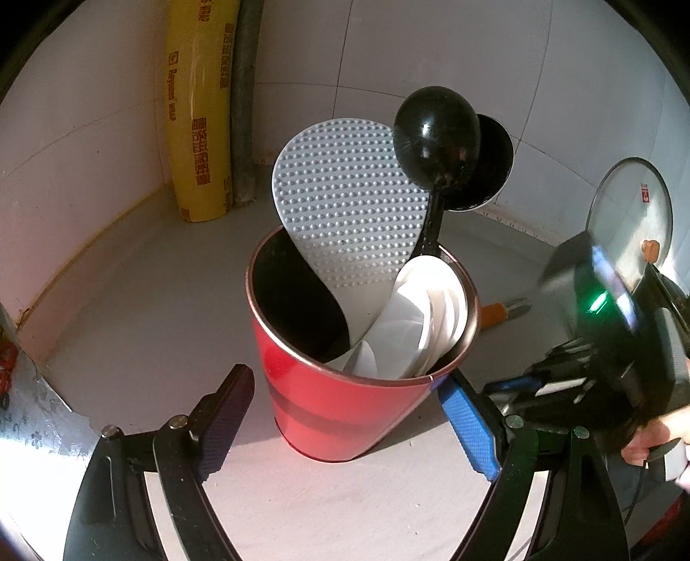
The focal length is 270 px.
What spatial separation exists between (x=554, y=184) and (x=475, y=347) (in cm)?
40.5

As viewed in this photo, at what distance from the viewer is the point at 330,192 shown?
11.1cm

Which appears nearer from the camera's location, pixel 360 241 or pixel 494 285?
pixel 360 241

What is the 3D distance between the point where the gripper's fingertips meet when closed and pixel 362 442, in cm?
4.7

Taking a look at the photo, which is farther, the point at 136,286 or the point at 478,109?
the point at 478,109

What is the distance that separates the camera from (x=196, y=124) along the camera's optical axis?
263 mm

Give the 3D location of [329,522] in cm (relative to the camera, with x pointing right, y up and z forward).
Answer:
(-1.6, -17.4, 14.9)

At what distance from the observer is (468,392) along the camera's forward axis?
91 millimetres

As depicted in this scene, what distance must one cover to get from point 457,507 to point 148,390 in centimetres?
30.6

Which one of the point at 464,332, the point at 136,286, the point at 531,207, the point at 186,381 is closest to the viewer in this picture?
the point at 464,332

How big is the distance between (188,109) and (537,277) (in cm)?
67.8

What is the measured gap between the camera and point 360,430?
4.44 inches

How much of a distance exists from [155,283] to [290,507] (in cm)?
29.7

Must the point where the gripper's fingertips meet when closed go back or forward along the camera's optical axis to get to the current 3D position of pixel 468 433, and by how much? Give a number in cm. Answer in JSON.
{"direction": "back", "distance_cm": 4.9}

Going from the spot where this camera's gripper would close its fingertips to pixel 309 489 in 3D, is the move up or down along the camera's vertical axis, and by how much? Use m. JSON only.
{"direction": "down", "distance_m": 0.116}

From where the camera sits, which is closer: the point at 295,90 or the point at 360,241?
the point at 360,241

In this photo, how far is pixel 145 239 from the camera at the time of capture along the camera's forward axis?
1.057 feet

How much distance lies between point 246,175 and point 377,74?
0.289 meters

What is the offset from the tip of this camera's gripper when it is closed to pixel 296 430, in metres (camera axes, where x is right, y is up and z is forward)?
(-0.031, -0.043, 0.009)

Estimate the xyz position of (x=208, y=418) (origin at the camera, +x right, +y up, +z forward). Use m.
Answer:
(-0.047, -0.040, 0.072)

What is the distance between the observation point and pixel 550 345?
0.320 metres

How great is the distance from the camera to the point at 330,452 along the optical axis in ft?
0.505

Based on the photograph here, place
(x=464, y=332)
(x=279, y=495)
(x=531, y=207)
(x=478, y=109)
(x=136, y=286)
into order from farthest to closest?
(x=531, y=207), (x=478, y=109), (x=136, y=286), (x=279, y=495), (x=464, y=332)

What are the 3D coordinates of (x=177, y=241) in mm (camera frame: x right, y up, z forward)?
(-262, 87, 333)

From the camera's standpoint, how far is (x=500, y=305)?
0.336 m

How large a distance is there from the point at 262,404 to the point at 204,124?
364 millimetres

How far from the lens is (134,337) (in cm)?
21.9
